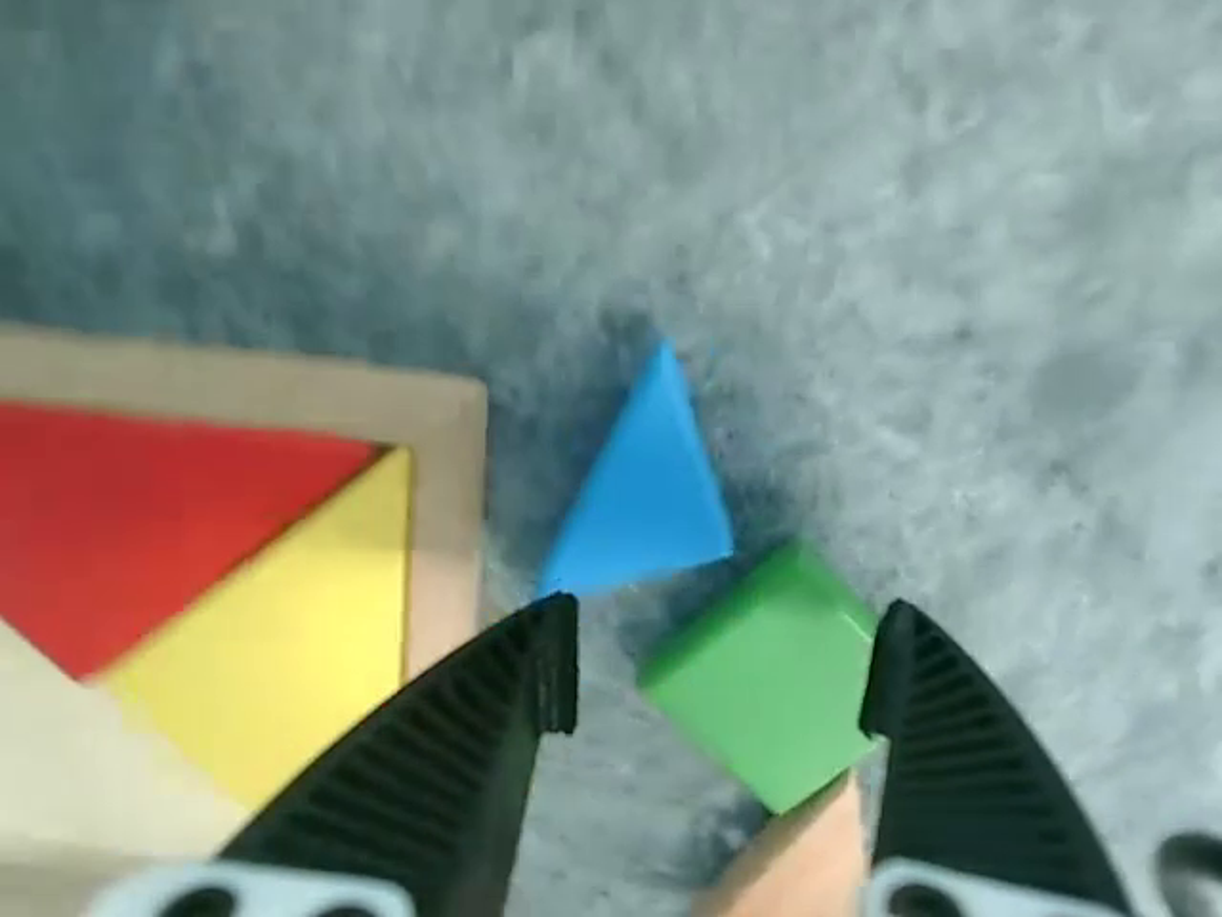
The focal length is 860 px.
Prompt: Can you estimate how wide the green square actually is in centimetres?
Response: It's about 3.6 centimeters across.

Prompt: Range to the green square in centimetres?
Response: Approximately 13.7 centimeters.

Prompt: Tell me how far into the scene the light blue triangle at (646, 516) sits, measured from the camera. Measure in centimetres.
Response: 12.8 centimeters, roughly.

